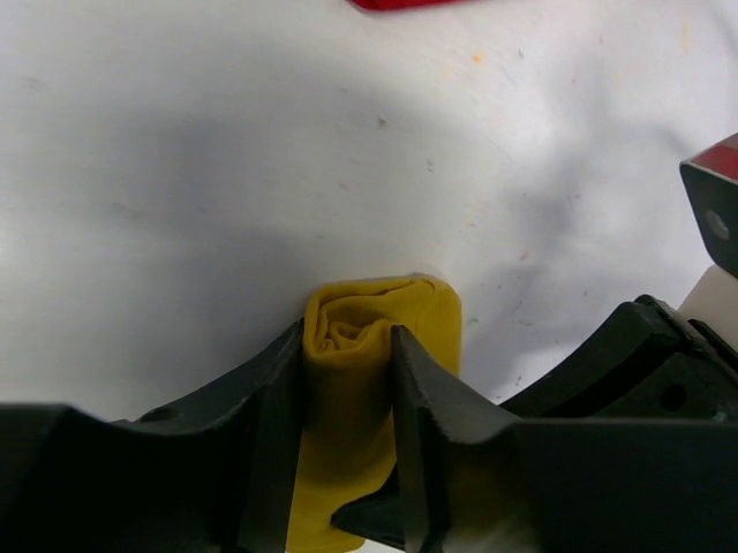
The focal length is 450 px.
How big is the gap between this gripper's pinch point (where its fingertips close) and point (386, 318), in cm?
1.5

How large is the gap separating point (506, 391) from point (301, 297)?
15.0 cm

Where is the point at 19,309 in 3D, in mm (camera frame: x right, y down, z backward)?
(-81, 7, -104)

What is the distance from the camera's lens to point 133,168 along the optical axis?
10.6 cm

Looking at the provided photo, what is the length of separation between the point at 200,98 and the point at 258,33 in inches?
0.86

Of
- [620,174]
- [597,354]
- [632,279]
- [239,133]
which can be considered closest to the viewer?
[239,133]

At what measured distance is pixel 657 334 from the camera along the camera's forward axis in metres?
0.130

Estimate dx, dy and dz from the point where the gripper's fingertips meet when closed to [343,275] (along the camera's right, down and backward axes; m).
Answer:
(-0.002, -0.019, -0.004)

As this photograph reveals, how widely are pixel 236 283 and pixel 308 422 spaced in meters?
0.046

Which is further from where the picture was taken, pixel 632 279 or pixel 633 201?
pixel 632 279

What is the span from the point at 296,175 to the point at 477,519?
10.5cm

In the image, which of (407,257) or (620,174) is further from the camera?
(620,174)

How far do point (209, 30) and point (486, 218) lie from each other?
0.122 m

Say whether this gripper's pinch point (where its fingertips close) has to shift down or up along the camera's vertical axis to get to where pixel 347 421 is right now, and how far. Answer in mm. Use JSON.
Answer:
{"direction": "down", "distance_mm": 25}

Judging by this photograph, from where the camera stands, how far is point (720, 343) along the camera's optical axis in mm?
135

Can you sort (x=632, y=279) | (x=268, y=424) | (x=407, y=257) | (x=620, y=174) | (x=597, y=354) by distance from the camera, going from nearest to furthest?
(x=268, y=424) → (x=597, y=354) → (x=407, y=257) → (x=620, y=174) → (x=632, y=279)

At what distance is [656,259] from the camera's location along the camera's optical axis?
29.6 cm

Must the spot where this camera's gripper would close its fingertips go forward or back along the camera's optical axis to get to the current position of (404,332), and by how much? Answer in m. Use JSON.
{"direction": "back", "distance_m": 0.018}

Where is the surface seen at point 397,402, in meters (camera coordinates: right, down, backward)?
(0.008, 0.032, -0.118)

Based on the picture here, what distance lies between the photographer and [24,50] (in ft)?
0.290

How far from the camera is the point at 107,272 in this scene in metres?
0.112

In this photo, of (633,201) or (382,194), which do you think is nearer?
(382,194)

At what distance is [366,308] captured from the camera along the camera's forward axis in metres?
0.154

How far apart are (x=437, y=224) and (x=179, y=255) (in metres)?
0.093

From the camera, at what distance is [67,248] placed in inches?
4.13

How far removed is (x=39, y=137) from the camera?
3.72 inches

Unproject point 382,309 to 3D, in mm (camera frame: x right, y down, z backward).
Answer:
(5, 10, -157)
